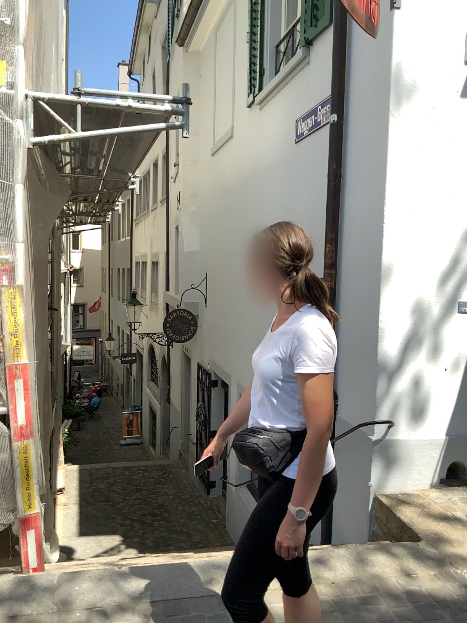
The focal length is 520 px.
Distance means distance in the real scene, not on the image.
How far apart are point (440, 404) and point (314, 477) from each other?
232 cm

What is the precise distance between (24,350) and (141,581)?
1.64 metres

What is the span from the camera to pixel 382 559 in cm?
266

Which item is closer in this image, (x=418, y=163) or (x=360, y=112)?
(x=418, y=163)

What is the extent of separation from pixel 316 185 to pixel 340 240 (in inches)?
28.7

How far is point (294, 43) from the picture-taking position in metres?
4.52

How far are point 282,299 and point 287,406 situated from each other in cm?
33

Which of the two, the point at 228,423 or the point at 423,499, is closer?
the point at 228,423

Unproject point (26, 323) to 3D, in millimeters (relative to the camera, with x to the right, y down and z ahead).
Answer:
(-1343, 90, 3352)

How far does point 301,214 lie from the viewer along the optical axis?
14.6 feet

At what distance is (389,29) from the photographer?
128 inches

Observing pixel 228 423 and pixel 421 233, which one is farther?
pixel 421 233

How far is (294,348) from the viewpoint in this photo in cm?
148

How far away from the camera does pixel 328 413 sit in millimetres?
1433

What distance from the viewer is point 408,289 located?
3391 mm

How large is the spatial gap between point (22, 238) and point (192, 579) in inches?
89.2

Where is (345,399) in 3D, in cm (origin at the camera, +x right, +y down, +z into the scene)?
(82, 66, 384)

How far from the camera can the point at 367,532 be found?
351cm

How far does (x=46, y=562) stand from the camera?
342 cm

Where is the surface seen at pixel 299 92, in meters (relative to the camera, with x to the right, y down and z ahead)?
(0.56, -1.88, 4.49)

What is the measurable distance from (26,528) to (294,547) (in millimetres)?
2548

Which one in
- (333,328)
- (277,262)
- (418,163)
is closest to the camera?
(333,328)

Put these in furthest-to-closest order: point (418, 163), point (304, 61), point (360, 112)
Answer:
1. point (304, 61)
2. point (360, 112)
3. point (418, 163)
